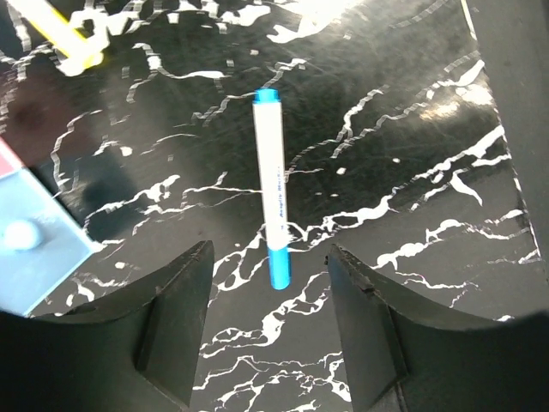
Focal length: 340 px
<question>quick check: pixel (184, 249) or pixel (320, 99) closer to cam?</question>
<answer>pixel (320, 99)</answer>
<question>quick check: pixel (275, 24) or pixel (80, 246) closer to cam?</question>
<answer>pixel (275, 24)</answer>
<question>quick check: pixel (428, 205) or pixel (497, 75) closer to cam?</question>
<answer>pixel (497, 75)</answer>
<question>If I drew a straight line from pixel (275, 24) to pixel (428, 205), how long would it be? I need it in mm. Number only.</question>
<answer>127</answer>
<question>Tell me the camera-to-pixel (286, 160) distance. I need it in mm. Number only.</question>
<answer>193</answer>
